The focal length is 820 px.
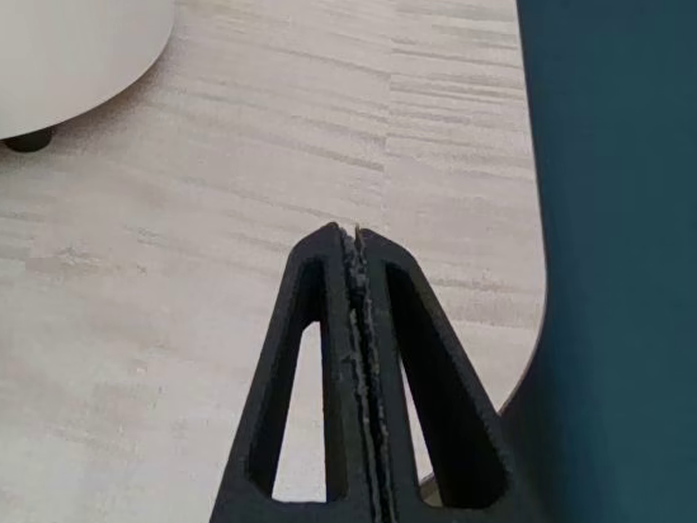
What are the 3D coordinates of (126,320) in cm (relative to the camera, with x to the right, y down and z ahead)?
(-8.0, 2.1, 28.6)

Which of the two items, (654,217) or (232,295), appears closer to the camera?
(232,295)

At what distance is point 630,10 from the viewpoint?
108.4 cm

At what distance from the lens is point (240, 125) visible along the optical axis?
1.212ft

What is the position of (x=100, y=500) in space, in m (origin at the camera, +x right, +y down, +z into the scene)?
(-0.075, 0.073, 0.240)

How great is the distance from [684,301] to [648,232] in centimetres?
8.3

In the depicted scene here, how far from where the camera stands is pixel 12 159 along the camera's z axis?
33.2 cm

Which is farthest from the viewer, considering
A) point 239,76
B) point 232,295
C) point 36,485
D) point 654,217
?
point 654,217

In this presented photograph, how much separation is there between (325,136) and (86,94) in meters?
0.106

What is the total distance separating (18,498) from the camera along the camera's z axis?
0.236 metres

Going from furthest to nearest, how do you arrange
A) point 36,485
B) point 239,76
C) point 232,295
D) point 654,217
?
point 654,217 > point 239,76 > point 232,295 > point 36,485

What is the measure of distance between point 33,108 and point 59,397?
0.407 ft

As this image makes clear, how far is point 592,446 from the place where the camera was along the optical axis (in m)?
0.623

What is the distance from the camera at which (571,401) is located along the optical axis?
2.128ft

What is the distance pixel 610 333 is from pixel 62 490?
0.552 m

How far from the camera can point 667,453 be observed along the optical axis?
24.77 inches

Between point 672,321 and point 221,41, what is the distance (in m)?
0.488

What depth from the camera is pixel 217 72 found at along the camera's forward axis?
0.393 metres

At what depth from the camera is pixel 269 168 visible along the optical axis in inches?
13.85

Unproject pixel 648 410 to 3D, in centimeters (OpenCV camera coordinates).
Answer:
(23.0, 11.6, 65.4)

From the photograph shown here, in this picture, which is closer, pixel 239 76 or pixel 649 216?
pixel 239 76

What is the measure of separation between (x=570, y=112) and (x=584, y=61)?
0.365 ft

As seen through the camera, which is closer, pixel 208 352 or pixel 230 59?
pixel 208 352
